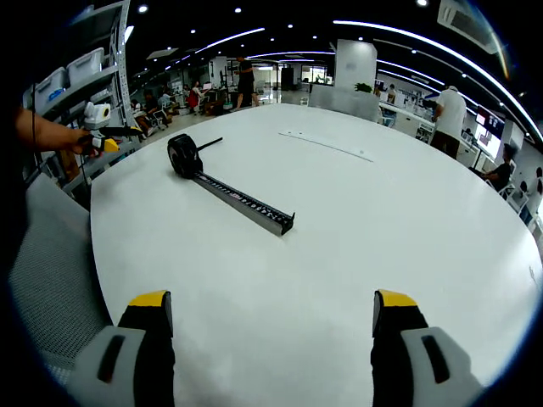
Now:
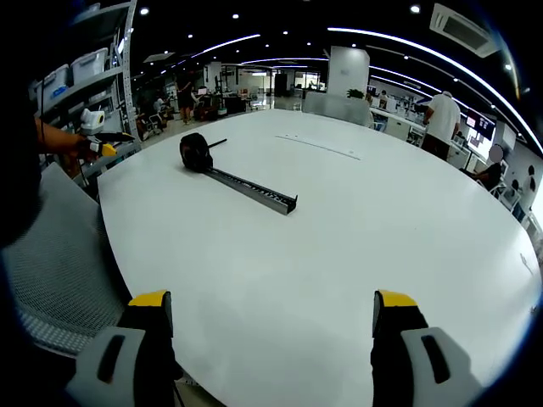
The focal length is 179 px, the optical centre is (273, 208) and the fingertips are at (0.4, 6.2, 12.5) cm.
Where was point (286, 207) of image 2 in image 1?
[281, 227]
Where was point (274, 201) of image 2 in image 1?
[267, 218]
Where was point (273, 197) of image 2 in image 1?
[266, 214]
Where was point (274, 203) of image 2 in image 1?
[267, 220]
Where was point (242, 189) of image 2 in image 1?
[231, 201]
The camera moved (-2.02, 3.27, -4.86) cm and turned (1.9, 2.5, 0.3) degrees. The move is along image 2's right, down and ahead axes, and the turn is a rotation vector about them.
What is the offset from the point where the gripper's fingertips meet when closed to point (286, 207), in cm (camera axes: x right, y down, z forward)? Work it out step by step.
Match in image 1: (281, 227)
Lens distortion: small
With the camera's turn undone = (281, 227) rotated by (-1.9, -2.5, -0.3) degrees = (273, 233)
Disparity in y = 233 - 207 = 26 px
Pixels from centre = 233 - 208 = 25 px
Depth = (focal length * move down - pixels from centre * move ahead) / disparity = (179 * 3.27 - 25 * (-4.86)) / 26 = (585.33 - (-121.5)) / 26 = 706.83 / 26 = 27.2 cm
Right of the camera = (x - centre x) * depth / focal length = (286 - 273) * 27.2 / 179 = 2.0 cm
Down from the camera = (y - centre y) * depth / focal length = (207 - 208) * 27.2 / 179 = -0.2 cm
From the fingertips = (right, down, depth) - fingertips = (2.0, -0.2, 27.2) - (0.4, 6.2, 12.5) = (1.6, -6.4, 14.7) cm
Between the fingers? no
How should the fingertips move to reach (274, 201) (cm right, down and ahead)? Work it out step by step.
Match in image 1: (267, 218)
Lens distortion: small
With the camera's turn undone = (267, 218) rotated by (-1.9, -2.5, -0.3) degrees = (259, 224)
Disparity in y = 224 - 201 = 23 px
Pixels from centre = 224 - 208 = 16 px
Depth = (focal length * move down - pixels from centre * move ahead) / disparity = (179 * 3.27 - 16 * (-4.86)) / 23 = (585.33 - (-77.76)) / 23 = 663.09 / 23 = 28.8 cm
Right of the camera = (x - centre x) * depth / focal length = (274 - 273) * 28.8 / 179 = 0.2 cm
Down from the camera = (y - centre y) * depth / focal length = (201 - 208) * 28.8 / 179 = -1.1 cm
From the fingertips = (right, down, depth) - fingertips = (0.2, -1.1, 28.8) - (0.4, 6.2, 12.5) = (-0.2, -7.3, 16.3) cm
Between the fingers? no
